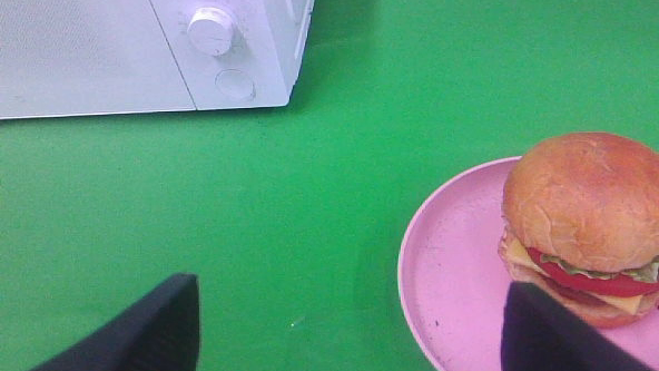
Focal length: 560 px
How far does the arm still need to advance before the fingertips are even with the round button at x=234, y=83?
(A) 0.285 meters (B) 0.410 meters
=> B
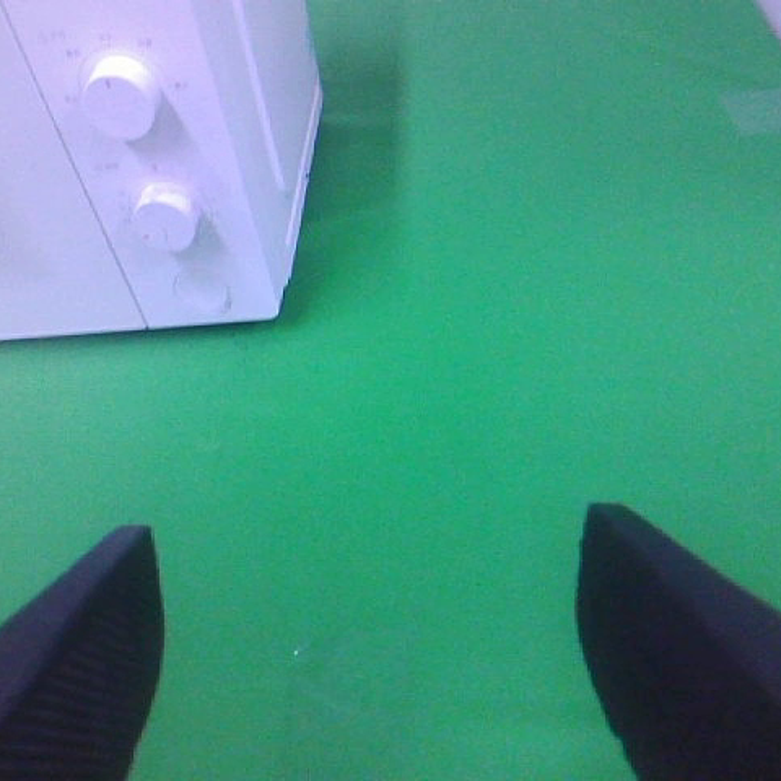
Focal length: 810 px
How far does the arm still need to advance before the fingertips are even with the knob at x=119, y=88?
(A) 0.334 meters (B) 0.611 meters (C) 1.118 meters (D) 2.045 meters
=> A
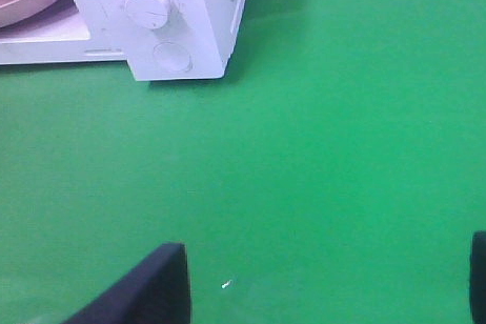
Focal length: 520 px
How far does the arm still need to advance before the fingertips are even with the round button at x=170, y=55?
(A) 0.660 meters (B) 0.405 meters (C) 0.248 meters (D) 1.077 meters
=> B
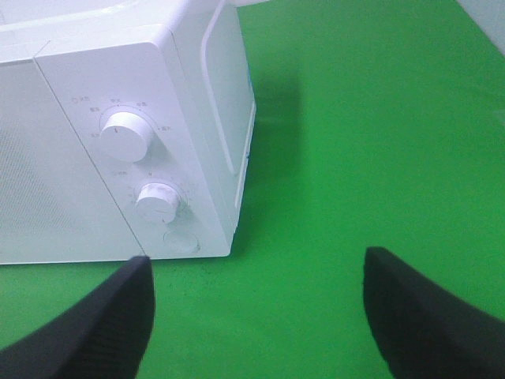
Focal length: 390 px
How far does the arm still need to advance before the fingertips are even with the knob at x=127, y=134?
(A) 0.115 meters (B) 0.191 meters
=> B
